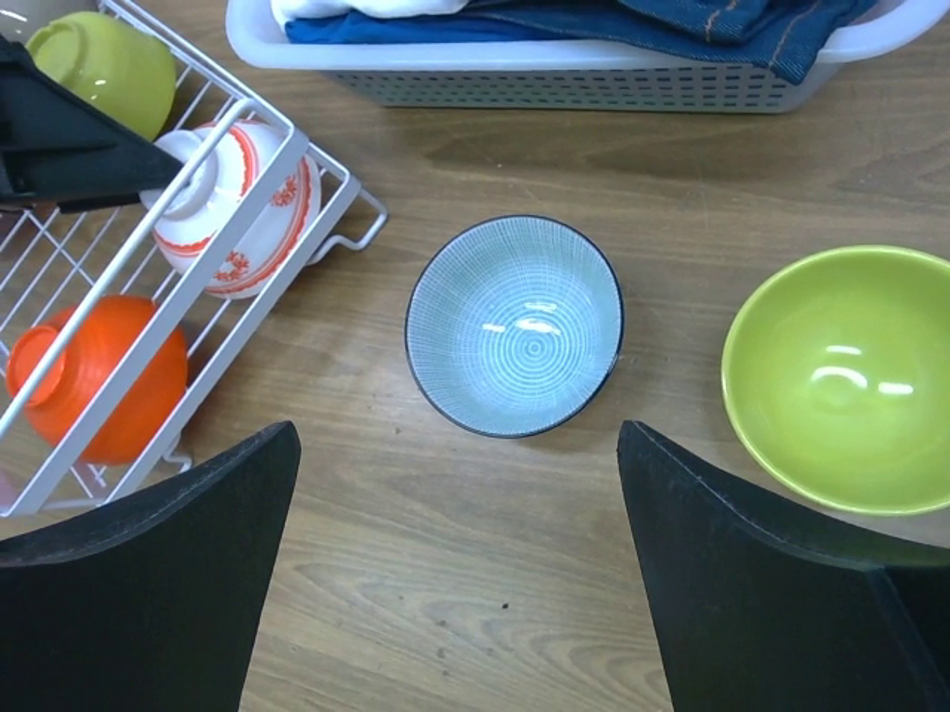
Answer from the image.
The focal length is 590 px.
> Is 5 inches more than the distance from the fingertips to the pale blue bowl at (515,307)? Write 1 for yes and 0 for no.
0
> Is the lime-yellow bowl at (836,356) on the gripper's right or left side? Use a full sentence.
To line up with the lime-yellow bowl at (836,356), the gripper must shift right.
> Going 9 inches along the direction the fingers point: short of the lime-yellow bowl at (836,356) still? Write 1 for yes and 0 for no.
0
